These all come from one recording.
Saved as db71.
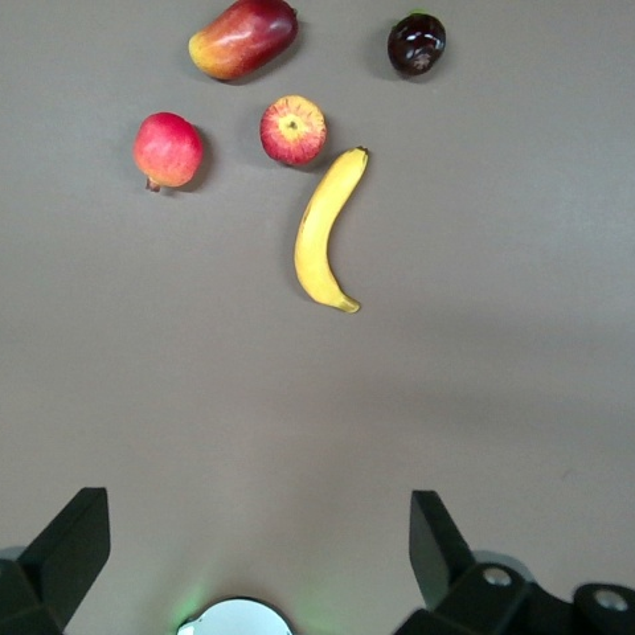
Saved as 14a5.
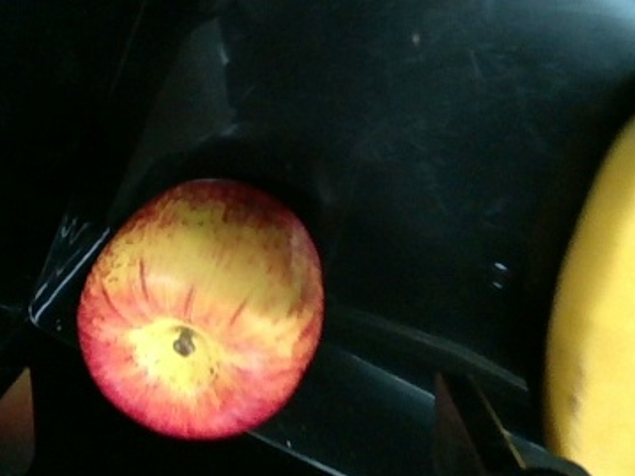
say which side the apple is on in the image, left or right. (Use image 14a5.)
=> Left
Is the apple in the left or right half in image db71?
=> Left
